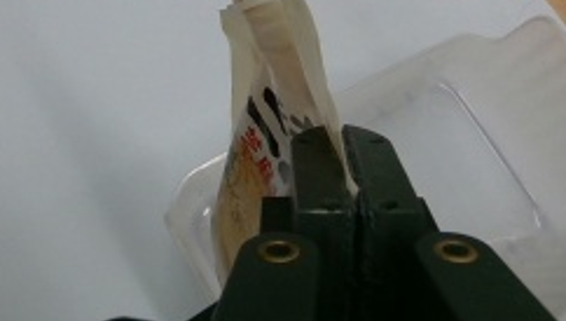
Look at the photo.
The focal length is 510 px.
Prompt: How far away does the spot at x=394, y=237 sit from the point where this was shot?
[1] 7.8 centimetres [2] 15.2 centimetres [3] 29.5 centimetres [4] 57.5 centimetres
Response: 1

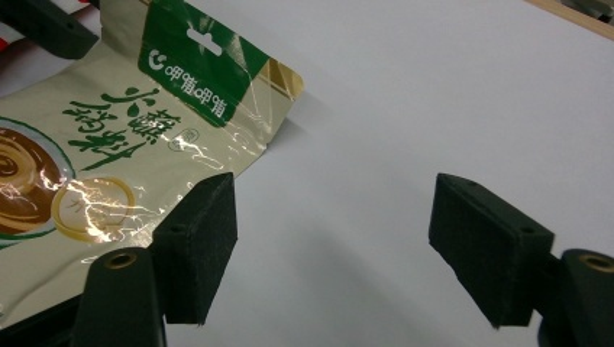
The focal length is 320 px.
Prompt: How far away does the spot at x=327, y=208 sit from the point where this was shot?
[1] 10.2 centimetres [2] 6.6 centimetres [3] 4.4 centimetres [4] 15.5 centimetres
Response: 4

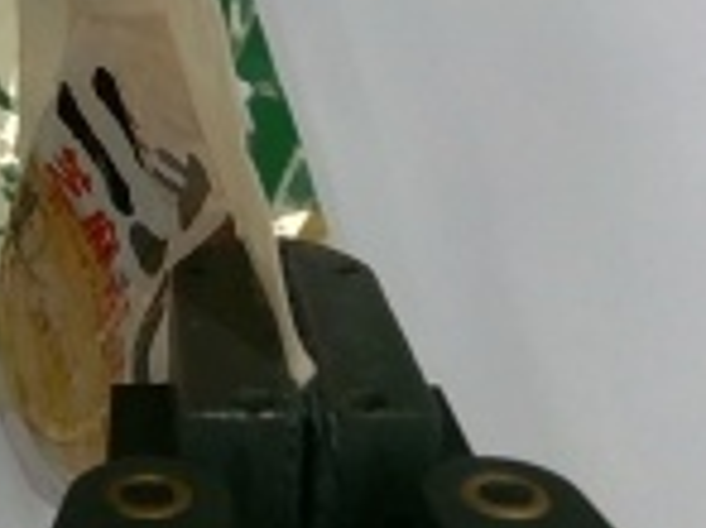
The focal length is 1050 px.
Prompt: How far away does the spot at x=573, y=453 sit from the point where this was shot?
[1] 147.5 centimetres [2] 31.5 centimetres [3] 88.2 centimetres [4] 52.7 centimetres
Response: 2

